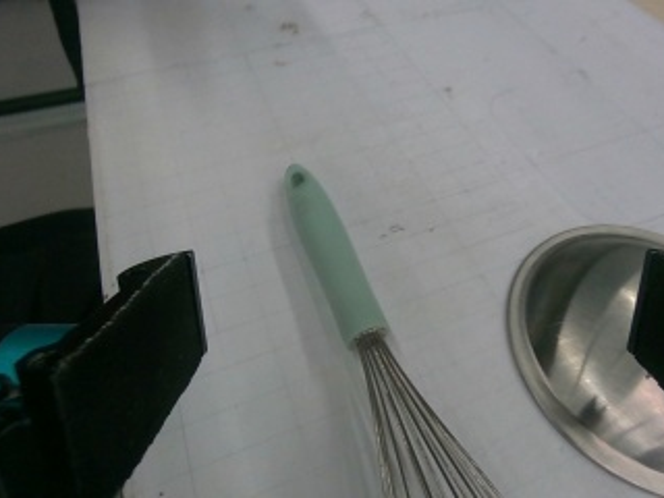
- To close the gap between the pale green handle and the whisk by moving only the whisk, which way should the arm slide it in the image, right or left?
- Left
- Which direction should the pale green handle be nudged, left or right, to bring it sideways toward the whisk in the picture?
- Right
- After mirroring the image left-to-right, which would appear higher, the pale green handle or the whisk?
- The pale green handle
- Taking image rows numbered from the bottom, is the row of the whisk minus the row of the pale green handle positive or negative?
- Negative
